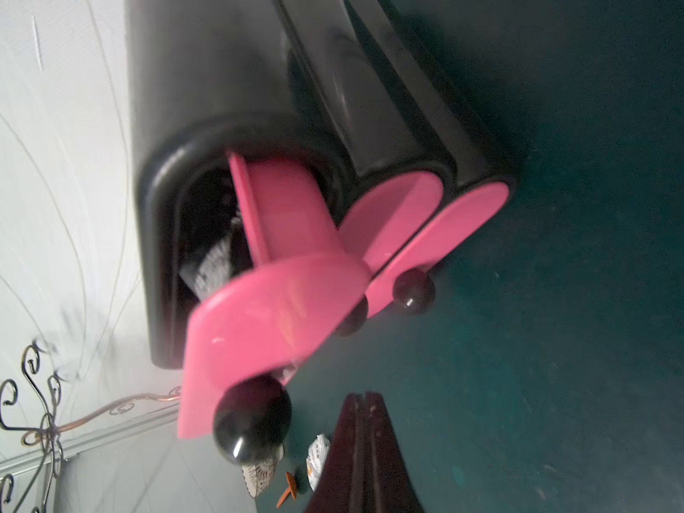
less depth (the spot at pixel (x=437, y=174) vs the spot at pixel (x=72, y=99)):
the spot at pixel (x=437, y=174)
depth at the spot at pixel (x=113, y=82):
301 mm
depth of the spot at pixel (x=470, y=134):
146 mm
